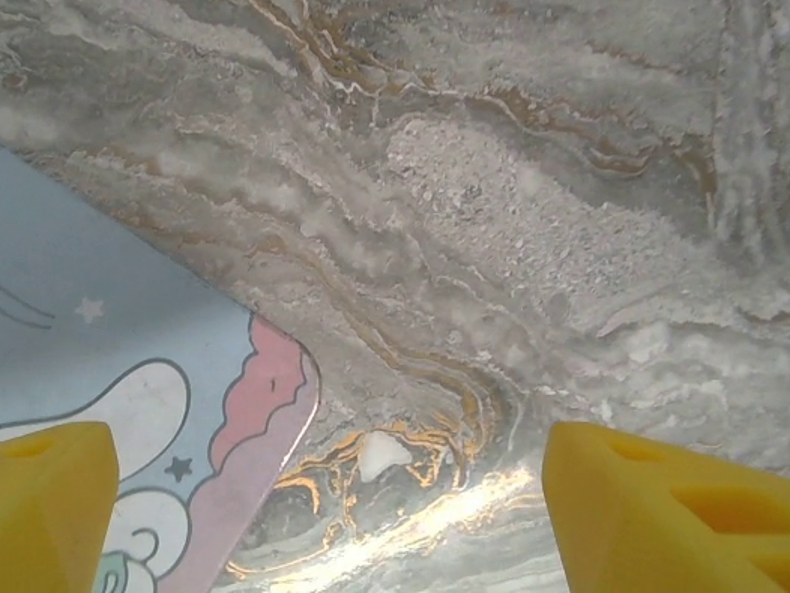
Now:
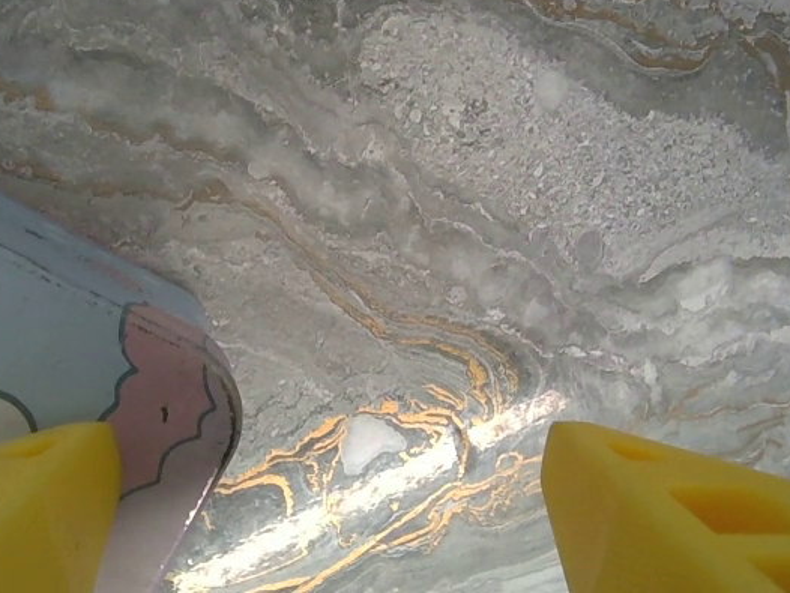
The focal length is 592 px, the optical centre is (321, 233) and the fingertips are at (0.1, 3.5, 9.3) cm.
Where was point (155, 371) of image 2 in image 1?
[269, 354]
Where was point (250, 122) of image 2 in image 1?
[304, 193]
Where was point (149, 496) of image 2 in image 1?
[259, 442]
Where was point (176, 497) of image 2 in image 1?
[276, 444]
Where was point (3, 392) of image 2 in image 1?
[172, 361]
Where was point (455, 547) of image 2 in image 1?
[448, 552]
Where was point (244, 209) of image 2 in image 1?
[295, 259]
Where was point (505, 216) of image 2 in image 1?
[493, 277]
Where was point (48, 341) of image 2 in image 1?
[203, 329]
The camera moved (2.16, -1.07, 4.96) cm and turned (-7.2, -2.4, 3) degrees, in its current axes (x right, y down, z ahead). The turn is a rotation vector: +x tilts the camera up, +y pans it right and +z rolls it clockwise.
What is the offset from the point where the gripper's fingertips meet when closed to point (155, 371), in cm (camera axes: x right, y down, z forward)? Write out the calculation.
Same point in image 1: (269, 354)
Lens distortion: small
Corrected for the turn = (269, 354) rotated by (7.2, 2.4, -3) degrees = (299, 280)
Disparity in x = 299 - 155 = 144 px
Pixels from centre = 299 - 321 = -22 px
Depth = (focal length · move right - pixels from centre · move ahead) / disparity = (592 · 2.16 - (-22) · 4.96) / 144 = (1278.72 - (-109.12)) / 144 = 1387.84 / 144 = 9.6 cm
Right of the camera = (x - centre x) · depth / focal length = (155 - 321) · 9.6 / 592 = -2.7 cm
Down from the camera = (y - centre y) · depth / focal length = (371 - 233) · 9.6 / 592 = 2.2 cm
Offset = (right, down, depth) - fingertips = (-2.7, 2.2, 9.6) - (0.1, 3.5, 9.3) = (-2.8, -1.3, 0.3) cm
Between the fingers? maybe
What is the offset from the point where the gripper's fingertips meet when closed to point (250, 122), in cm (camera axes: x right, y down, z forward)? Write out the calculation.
Same point in image 1: (304, 193)
Lens distortion: small
Corrected for the turn = (304, 193) rotated by (7.2, 2.4, -3) degrees = (325, 118)
Disparity in x = 325 - 250 = 75 px
Pixels from centre = 325 - 321 = 4 px
Depth = (focal length · move right - pixels from centre · move ahead) / disparity = (592 · 2.16 - 4 · 4.96) / 75 = (1278.72 - 19.84) / 75 = 1258.88 / 75 = 16.8 cm
Right of the camera = (x - centre x) · depth / focal length = (250 - 321) · 16.8 / 592 = -2.0 cm
Down from the camera = (y - centre y) · depth / focal length = (122 - 233) · 16.8 / 592 = -3.2 cm
Offset = (right, down, depth) - fingertips = (-2.0, -3.2, 16.8) - (0.1, 3.5, 9.3) = (-2.1, -6.7, 7.5) cm
Between the fingers? no
